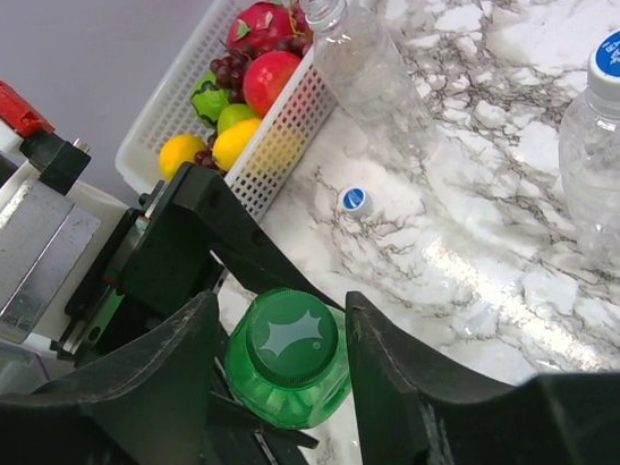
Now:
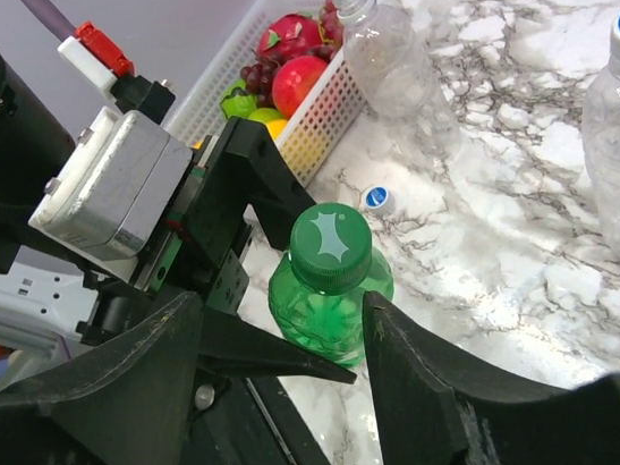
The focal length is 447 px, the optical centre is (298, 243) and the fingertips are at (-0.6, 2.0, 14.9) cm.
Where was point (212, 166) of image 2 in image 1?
[156, 218]
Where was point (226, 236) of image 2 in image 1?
[181, 284]
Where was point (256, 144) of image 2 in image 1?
[207, 194]
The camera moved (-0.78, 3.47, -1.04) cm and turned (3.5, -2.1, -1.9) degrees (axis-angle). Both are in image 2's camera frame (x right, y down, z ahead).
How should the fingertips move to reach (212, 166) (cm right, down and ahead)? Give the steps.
In image 1: (156, 218)
Lens distortion: small
Without the rotation = (156, 218) rotated by (-3.5, 2.1, 1.9) degrees = (175, 241)
Disparity in y = 241 - 166 = 75 px
Pixels from centre = 241 - 243 = -2 px
Depth = (focal length * move down - pixels from centre * move ahead) / disparity = (447 * 3.47 - (-2) * (-1.04)) / 75 = (1551.09 - 2.08) / 75 = 1549.01 / 75 = 20.7 cm
Right of the camera = (x - centre x) * depth / focal length = (212 - 298) * 20.7 / 447 = -4.0 cm
Down from the camera = (y - centre y) * depth / focal length = (166 - 243) * 20.7 / 447 = -3.6 cm
From the fingertips = (right, down, depth) - fingertips = (-4.0, -3.6, 20.7) - (-0.6, 2.0, 14.9) = (-3.4, -5.6, 5.8) cm
If I closed now, would that point be between the fingertips? no
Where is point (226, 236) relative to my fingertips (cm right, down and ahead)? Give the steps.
In image 1: (181, 284)
Lens distortion: small
Without the rotation = (181, 284) rotated by (-3.5, 2.1, 1.9) degrees = (196, 308)
Disparity in y = 308 - 236 = 72 px
Pixels from centre = 308 - 243 = 65 px
Depth = (focal length * move down - pixels from centre * move ahead) / disparity = (447 * 3.47 - 65 * (-1.04)) / 72 = (1551.09 - (-67.6)) / 72 = 1618.69 / 72 = 22.5 cm
Right of the camera = (x - centre x) * depth / focal length = (226 - 298) * 22.5 / 447 = -3.6 cm
Down from the camera = (y - centre y) * depth / focal length = (236 - 243) * 22.5 / 447 = -0.4 cm
From the fingertips = (right, down, depth) - fingertips = (-3.6, -0.4, 22.5) - (-0.6, 2.0, 14.9) = (-3.0, -2.4, 7.6) cm
If I closed now, would that point be between the fingertips? no
